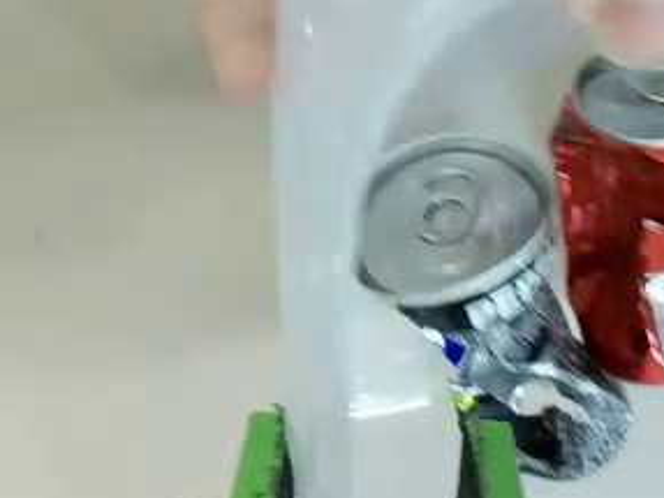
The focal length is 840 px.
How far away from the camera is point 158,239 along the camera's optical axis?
1.090 feet

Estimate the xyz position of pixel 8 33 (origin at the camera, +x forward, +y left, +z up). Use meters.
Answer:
(0.274, 0.114, 0.076)

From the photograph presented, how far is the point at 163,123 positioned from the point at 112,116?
0.020 metres

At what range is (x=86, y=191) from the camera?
1.025 feet

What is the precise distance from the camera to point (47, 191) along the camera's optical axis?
30.7 cm

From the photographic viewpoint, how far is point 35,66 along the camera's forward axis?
0.283 m

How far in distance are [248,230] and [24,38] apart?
120 millimetres

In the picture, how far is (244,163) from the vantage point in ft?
1.072

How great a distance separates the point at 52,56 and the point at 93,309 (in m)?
0.108

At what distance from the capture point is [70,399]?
356mm

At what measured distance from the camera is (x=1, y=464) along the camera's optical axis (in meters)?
0.362

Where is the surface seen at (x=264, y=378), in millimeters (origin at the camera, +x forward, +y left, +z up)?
(383, 31, -60)

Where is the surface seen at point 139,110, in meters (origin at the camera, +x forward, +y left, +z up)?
(0.303, 0.071, 0.052)

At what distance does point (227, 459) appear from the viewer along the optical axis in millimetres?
401

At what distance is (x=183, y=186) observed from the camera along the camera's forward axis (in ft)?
1.064
